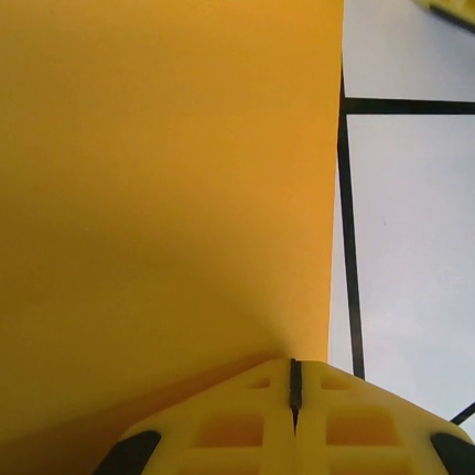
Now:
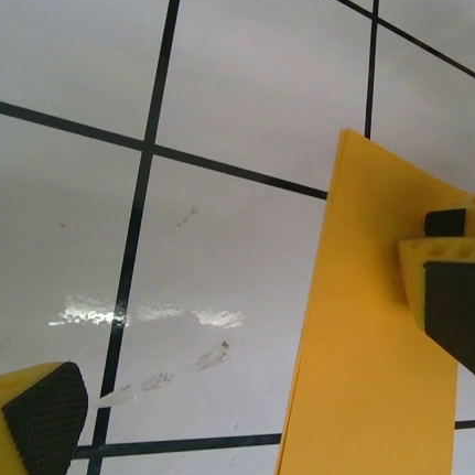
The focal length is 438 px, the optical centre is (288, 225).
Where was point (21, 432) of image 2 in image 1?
on the gripper
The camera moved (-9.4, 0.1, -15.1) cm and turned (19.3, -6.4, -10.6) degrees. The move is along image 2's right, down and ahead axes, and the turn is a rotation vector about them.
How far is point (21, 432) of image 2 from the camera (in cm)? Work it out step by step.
Same point in image 1: it moves with the camera, so can't triangulate
Depth by eye ~ 7.5 cm
